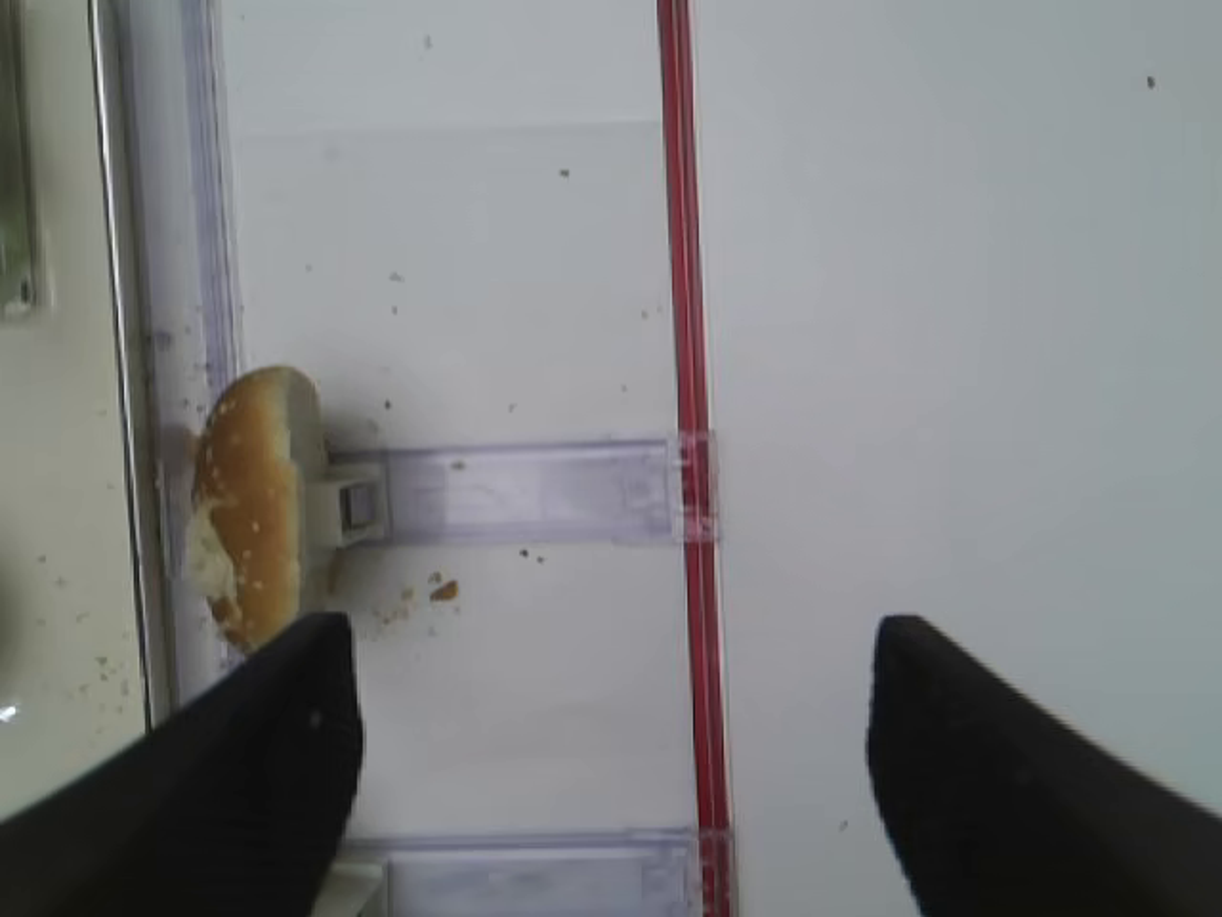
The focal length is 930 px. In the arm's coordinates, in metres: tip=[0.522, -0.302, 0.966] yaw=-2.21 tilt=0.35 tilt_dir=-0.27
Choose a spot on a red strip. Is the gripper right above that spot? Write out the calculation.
Red strip: at (676, 123)
Going straight down, the gripper lands at: (689, 496)
Offset right in the picture ≈ -0.006 m
Offset up in the picture ≈ 0.127 m
Picture right, in the arm's axes = (cos(yaw), sin(yaw)) = (cos(-2.21), sin(-2.21)) = (-0.597, -0.803)
Picture up, in the arm's axes = (-sin(yaw), cos(yaw)) = (0.803, -0.597)
Move = offset right × picture right + offset up × picture up = -0.006 × (-0.597, -0.803) + 0.127 × (0.803, -0.597) = (0.106, -0.071) m
Target = tip + move = (0.522, -0.302) + (0.106, -0.071) = (0.628, -0.373) m
Distance to move = √(0.106² + (-0.071)²) = 0.128 m
Lined up (within 0.02 m)? 0.128 ≥ 0.02, so no
